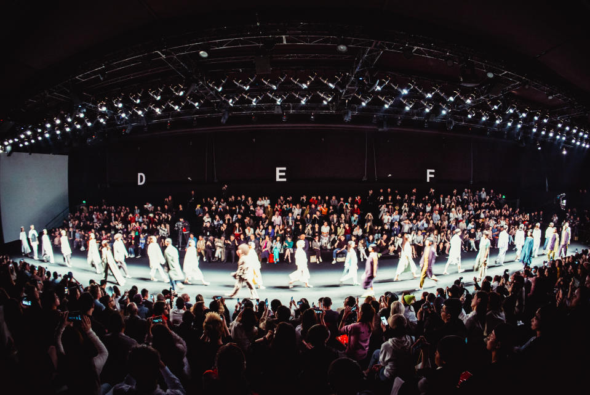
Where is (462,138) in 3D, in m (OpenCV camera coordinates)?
(9.59, -3.39, 15.56)

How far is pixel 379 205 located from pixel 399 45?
850 centimetres

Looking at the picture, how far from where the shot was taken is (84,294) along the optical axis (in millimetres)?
3254

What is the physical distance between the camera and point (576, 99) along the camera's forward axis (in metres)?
8.45

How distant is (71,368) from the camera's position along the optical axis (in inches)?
81.7

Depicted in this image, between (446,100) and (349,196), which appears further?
(349,196)

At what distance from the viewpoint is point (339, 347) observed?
129 inches

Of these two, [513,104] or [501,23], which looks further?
[513,104]

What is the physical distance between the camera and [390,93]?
9852 mm

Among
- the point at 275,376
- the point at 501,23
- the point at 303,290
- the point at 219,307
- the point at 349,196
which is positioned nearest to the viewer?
the point at 275,376

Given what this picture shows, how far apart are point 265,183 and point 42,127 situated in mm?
9832

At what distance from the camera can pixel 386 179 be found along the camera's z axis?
1492cm

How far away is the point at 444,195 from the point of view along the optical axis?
15297mm

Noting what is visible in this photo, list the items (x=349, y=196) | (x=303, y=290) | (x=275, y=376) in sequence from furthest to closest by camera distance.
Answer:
1. (x=349, y=196)
2. (x=303, y=290)
3. (x=275, y=376)

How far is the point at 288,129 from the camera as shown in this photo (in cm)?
1427

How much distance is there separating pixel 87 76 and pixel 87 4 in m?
4.36

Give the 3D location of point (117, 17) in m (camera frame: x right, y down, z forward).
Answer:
(-3.51, -3.55, 5.36)

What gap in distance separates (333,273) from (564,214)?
56.4 ft

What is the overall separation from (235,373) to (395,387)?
1.23m

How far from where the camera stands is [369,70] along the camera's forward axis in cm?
762

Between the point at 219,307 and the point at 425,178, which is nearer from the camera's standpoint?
the point at 219,307

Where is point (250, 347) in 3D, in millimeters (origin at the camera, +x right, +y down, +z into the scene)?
(-431, 1459, 2639)

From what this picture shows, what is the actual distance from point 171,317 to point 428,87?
11.6m
